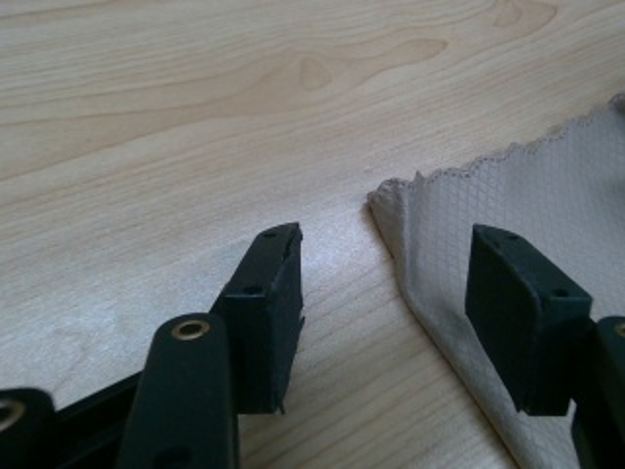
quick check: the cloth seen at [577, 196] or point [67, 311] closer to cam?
point [67, 311]
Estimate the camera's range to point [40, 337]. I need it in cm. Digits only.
10.2
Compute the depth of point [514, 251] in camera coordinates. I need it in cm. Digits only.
7.9
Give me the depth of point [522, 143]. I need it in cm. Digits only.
14.5
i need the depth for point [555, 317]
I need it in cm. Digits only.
6.4
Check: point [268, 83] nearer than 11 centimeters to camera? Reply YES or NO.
NO
